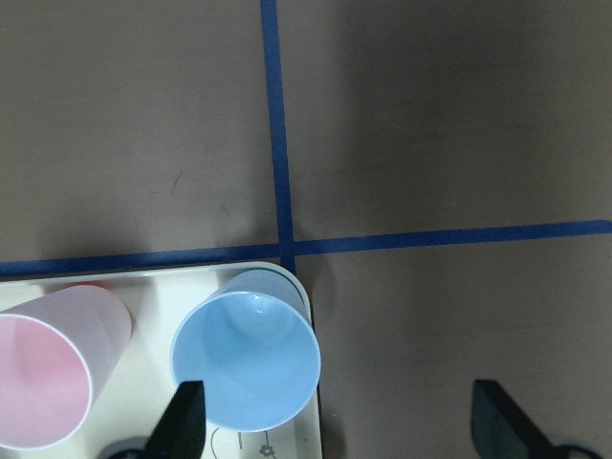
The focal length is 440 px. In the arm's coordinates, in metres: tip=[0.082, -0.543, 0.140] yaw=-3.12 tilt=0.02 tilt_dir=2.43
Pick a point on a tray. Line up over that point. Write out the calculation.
Tray: pixel (158, 296)
Spot straight below the gripper: (324, 286)
Error right in the image ≈ -0.114 m
Error up in the image ≈ -0.003 m
Image right, in the arm's axes = (cos(yaw), sin(yaw)) = (cos(-3.12), sin(-3.12)) = (-1.000, -0.022)
Image up, in the arm's axes = (-sin(yaw), cos(yaw)) = (0.022, -1.000)
Move = error right * image right + error up * image up = -0.114 * (-1.000, -0.022) + (-0.003) * (0.022, -1.000) = (0.114, 0.006) m
Goal = tip + move = (0.082, -0.543) + (0.114, 0.006) = (0.196, -0.537) m
Distance to move = sqrt(0.114^2 + 0.006^2) = 0.114 m
Lined up before the move (within 0.02 m)? 0.114 >= 0.02, so no
